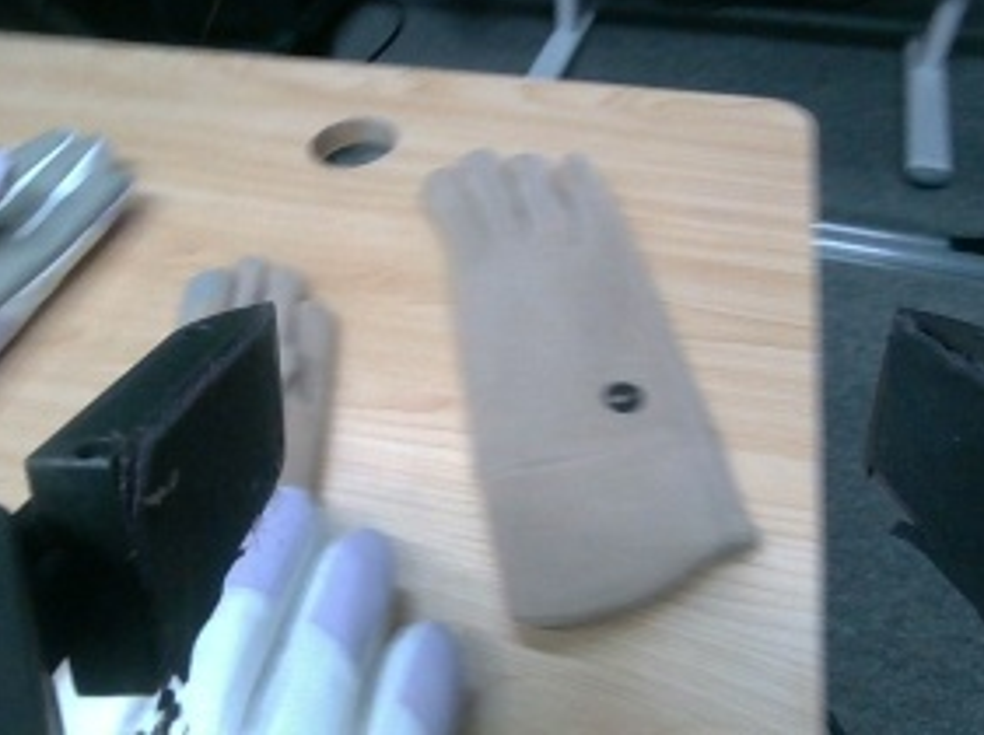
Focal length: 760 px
| the tan knit glove at 572,376 camera range | 29.3 cm |
| the tan knit glove at 572,376 width across | 8.6 cm |
